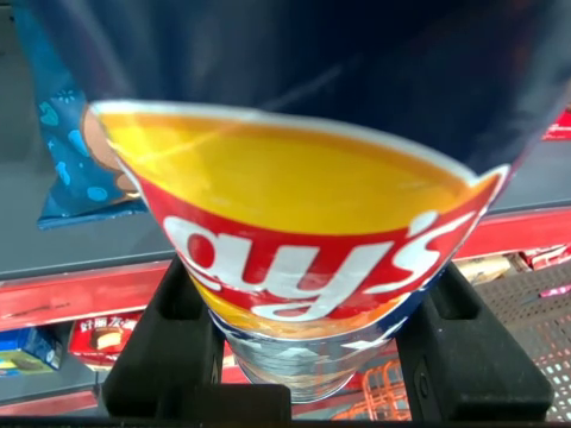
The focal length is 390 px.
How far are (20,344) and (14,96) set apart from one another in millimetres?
331

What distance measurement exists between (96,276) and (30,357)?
37.0 cm

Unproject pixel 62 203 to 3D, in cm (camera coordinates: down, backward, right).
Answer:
(-0.8, -29.8, -17.4)

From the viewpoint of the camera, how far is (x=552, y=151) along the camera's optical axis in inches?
16.31

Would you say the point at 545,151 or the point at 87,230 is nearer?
the point at 87,230

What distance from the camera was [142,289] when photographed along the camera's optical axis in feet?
0.997

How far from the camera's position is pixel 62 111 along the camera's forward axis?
249 mm

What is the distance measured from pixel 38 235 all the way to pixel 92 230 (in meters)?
0.041

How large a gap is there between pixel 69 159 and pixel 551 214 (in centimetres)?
42.6

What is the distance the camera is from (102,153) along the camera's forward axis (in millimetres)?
261

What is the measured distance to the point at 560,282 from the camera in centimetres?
42.2

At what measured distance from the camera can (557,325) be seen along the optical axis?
447mm

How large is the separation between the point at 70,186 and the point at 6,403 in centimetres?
51.4

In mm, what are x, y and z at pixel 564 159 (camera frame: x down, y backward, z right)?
(-56, -410, 290)

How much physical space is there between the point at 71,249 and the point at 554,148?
478 mm

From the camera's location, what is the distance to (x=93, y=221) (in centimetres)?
31.0

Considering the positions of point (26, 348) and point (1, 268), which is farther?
point (26, 348)

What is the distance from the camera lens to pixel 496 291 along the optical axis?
401 millimetres

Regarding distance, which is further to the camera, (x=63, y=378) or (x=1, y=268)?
(x=63, y=378)

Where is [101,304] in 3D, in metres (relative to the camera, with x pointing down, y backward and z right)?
(0.072, -0.303, -0.146)

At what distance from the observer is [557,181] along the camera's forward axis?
15.45 inches

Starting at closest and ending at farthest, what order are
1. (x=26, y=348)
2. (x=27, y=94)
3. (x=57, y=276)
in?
(x=57, y=276) < (x=27, y=94) < (x=26, y=348)

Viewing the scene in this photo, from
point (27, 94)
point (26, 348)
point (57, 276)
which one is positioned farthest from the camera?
point (26, 348)
